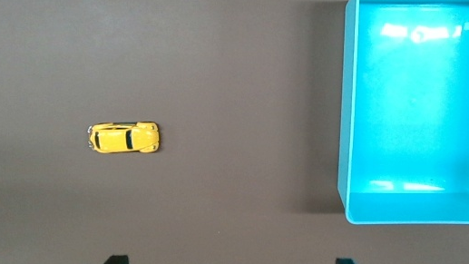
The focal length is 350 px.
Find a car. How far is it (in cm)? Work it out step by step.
Pixel: (108, 136)
Opposite edges: (89, 137), (160, 137)
Size in pixels = 160 - 89 = 71 px
True size: about 10.8 cm
Distance from the camera = focal length * true size / size in pixels = 350 * 10.8 / 71 = 53.2 cm
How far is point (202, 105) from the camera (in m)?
0.552
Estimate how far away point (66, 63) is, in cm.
54.2
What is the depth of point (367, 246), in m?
0.590
